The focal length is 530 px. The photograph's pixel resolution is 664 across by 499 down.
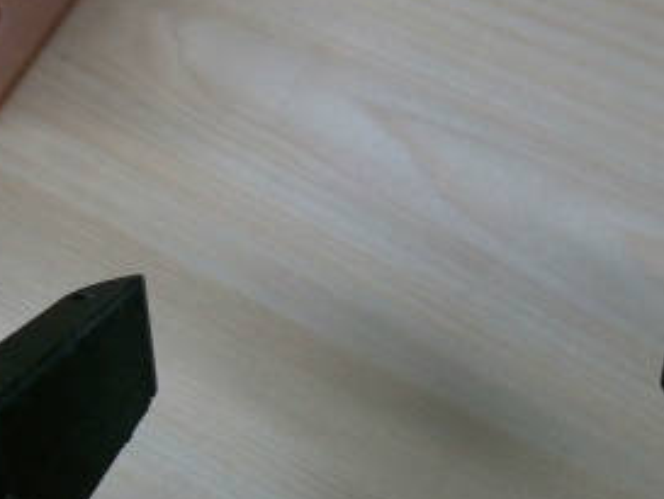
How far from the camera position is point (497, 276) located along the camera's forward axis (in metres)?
0.147

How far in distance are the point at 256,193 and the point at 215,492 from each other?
0.275 feet

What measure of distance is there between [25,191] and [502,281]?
14.5 cm

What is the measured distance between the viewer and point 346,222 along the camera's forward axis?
6.08 inches

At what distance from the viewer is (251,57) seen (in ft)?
0.559

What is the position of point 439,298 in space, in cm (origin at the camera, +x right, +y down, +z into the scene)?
(3.0, 1.4, 14.7)

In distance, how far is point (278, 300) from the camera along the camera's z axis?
0.495 feet

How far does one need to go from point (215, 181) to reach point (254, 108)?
26mm

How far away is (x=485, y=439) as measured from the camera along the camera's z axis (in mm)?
137

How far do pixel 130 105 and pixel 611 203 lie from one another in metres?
0.149

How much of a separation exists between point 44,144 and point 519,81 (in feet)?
0.486

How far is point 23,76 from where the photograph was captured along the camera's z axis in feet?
0.573

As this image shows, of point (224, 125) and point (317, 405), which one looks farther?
point (224, 125)

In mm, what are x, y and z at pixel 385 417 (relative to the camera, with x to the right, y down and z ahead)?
(15, 45, 141)

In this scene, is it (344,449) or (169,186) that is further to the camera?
(169,186)

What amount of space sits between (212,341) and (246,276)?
0.81 inches

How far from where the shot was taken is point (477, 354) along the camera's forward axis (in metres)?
0.142

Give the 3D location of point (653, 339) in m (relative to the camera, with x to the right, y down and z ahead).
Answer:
(0.088, 0.025, 0.139)

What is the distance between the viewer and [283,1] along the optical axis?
175mm

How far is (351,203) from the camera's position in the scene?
0.511 feet
